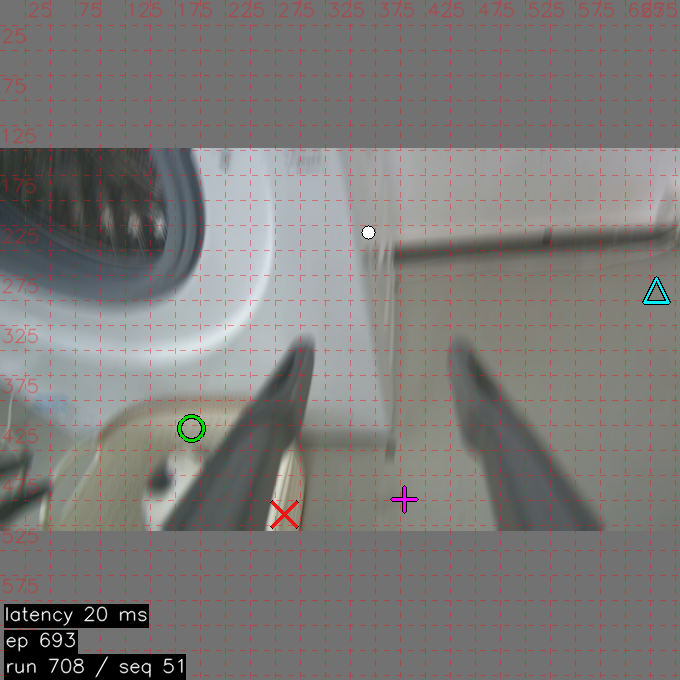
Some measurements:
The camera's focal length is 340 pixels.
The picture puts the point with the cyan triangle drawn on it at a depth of 66.6 cm.
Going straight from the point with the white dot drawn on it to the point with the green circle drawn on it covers 37.5 cm.
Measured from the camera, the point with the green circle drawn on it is 51.4 cm away.
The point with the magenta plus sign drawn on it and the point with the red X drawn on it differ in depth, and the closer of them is the point with the red X drawn on it.
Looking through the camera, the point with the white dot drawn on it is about 37.7 cm away.
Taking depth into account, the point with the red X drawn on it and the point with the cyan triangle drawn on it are 86.3 cm apart.
